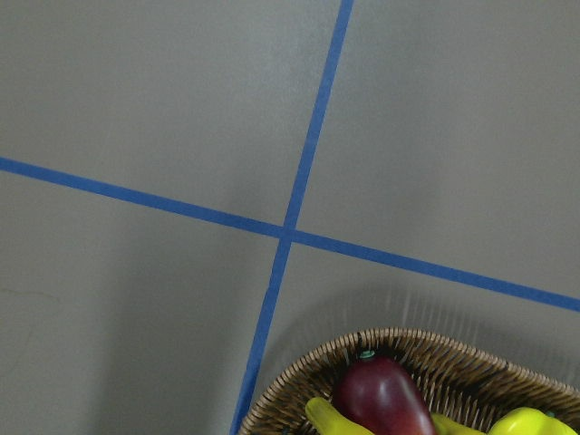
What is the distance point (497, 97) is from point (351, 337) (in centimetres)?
23.8

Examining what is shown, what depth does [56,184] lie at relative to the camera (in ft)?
1.079

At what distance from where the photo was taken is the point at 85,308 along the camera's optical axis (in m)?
0.320

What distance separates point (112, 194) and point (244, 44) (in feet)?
0.534

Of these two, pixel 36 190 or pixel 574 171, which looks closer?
pixel 36 190

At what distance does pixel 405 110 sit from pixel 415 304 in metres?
0.160

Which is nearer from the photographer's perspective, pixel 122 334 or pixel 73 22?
pixel 122 334

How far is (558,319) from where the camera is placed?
1.101 feet

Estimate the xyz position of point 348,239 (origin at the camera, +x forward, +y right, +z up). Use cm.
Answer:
(33.5, 4.7, -1.9)

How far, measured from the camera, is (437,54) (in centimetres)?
35.6

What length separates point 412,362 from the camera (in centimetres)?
30.6

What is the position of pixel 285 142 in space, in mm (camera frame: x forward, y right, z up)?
(341, -4, 60)

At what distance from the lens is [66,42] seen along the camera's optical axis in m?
0.342

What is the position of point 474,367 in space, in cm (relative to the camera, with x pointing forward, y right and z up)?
(29.4, 13.0, -10.7)

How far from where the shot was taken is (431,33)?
1.173ft

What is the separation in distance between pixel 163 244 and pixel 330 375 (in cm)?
16.1

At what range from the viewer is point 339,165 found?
341 millimetres

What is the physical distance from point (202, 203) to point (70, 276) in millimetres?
115

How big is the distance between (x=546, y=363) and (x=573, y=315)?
0.045m

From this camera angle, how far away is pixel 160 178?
333 mm
